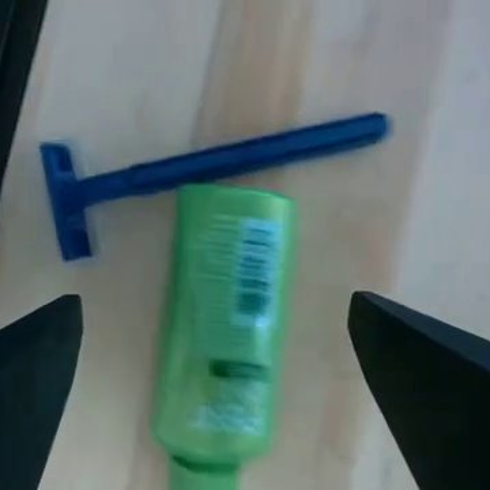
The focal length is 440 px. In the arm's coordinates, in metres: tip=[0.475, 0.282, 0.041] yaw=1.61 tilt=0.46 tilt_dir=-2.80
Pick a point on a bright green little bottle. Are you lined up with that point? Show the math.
Bright green little bottle: at (225, 327)
Spot straight below the gripper: (229, 317)
Error right in the image ~ -0.001 m
Error up in the image ~ -0.003 m
Image right, in the arm's axes = (cos(yaw), sin(yaw)) = (cos(1.61), sin(1.61)) = (-0.039, 0.999)
Image up, in the arm's axes = (-sin(yaw), cos(yaw)) = (-0.999, -0.039)
Move = error right * image right + error up * image up = -0.001 * (-0.039, 0.999) + (-0.003) * (-0.999, -0.039) = (0.003, -0.001) m
Target = tip + move = (0.475, 0.282) + (0.003, -0.001) = (0.478, 0.281) m
Distance to move = sqrt(0.003**2 + (-0.001)**2) = 0.003 m
Lined up (within 0.02 m)? 0.003 < 0.02, so yes
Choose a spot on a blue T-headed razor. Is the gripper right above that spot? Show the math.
Blue T-headed razor: at (200, 166)
Spot straight below the gripper: (229, 317)
Error right in the image ~ -0.010 m
Error up in the image ~ 0.046 m
Image right, in the arm's axes = (cos(yaw), sin(yaw)) = (cos(1.61), sin(1.61)) = (-0.039, 0.999)
Image up, in the arm's axes = (-sin(yaw), cos(yaw)) = (-0.999, -0.039)
Move = error right * image right + error up * image up = -0.010 * (-0.039, 0.999) + 0.046 * (-0.999, -0.039) = (-0.046, -0.012) m
Target = tip + move = (0.475, 0.282) + (-0.046, -0.012) = (0.429, 0.270) m
Distance to move = sqrt((-0.046)**2 + (-0.012)**2) = 0.048 m
Lined up (within 0.02 m)? 0.048 >= 0.02, so no
